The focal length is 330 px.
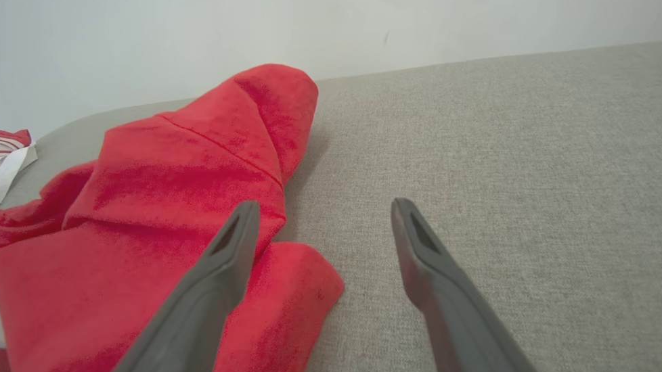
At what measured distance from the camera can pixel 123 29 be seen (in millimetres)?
655

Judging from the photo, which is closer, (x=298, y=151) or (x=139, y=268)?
(x=139, y=268)

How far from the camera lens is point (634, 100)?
23.2 cm

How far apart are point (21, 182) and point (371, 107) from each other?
1.323 feet

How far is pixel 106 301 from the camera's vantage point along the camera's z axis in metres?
0.16

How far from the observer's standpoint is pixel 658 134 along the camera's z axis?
0.20 m

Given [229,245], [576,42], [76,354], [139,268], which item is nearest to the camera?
[229,245]

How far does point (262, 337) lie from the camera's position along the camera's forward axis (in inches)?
5.22

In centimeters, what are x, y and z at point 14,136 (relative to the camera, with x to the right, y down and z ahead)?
(-43.4, -6.8, 45.1)

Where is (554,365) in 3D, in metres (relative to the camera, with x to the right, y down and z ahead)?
(0.087, 0.070, 0.121)

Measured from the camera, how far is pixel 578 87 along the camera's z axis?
26.2cm

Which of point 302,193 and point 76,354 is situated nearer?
point 76,354

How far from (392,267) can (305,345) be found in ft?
0.19

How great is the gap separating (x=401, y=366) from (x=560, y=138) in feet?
0.59

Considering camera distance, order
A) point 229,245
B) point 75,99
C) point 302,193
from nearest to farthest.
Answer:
1. point 229,245
2. point 302,193
3. point 75,99

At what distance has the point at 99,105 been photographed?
785 mm

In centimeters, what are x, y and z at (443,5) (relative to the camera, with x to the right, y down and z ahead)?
(16.7, -26.8, 49.7)

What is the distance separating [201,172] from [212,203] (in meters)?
0.02

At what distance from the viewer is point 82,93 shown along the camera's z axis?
77.7 cm

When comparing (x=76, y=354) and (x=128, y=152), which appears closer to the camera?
(x=76, y=354)

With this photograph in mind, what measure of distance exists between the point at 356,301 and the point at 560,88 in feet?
0.81

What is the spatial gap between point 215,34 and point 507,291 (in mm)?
637

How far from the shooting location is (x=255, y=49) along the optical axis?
61.0 centimetres
